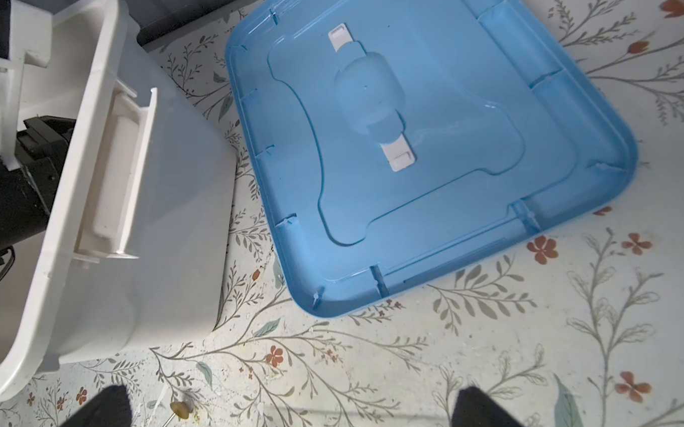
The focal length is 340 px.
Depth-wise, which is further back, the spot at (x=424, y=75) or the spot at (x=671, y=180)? spot at (x=424, y=75)
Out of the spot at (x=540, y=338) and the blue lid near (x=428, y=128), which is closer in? spot at (x=540, y=338)
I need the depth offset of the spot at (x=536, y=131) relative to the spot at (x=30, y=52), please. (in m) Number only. 0.093
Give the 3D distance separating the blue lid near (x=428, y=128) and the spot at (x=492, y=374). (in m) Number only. 0.170
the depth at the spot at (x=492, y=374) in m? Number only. 0.231
